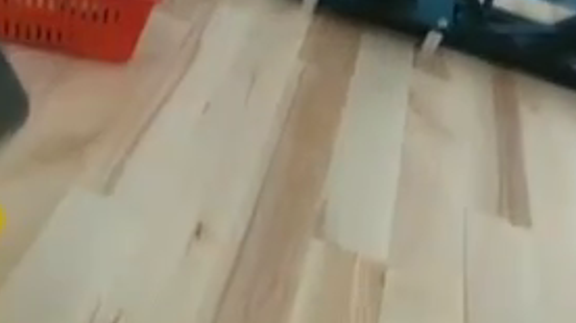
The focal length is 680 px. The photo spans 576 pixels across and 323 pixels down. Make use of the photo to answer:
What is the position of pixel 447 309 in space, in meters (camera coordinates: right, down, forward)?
(0.082, 0.079, 0.374)

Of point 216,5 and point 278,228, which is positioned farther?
point 216,5

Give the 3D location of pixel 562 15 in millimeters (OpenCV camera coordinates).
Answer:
(263, -140, 756)

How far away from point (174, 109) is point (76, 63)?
0.247 ft

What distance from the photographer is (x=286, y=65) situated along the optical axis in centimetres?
52.6

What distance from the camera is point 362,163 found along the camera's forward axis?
1.499 ft

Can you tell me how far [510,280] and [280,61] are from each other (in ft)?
0.746

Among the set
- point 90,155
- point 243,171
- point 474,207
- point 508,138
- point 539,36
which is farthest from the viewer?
point 539,36

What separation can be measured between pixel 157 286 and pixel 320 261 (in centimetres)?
9.4

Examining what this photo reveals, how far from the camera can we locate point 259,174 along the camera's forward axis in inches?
16.31

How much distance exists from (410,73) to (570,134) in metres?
0.127

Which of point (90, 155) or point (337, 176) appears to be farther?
point (337, 176)

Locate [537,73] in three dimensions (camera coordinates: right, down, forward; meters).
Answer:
(0.203, -0.070, 0.633)

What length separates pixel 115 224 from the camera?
345 mm

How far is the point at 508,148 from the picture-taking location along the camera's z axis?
526 mm

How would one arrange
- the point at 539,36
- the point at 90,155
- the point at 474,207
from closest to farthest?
1. the point at 90,155
2. the point at 474,207
3. the point at 539,36

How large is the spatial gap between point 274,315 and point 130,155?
0.131 metres

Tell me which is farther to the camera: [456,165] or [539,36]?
[539,36]

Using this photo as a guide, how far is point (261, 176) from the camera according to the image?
1.355ft

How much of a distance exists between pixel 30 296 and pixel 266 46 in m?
0.305

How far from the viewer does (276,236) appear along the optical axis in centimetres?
37.7

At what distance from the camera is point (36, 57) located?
1.437 ft

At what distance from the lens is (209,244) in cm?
35.5
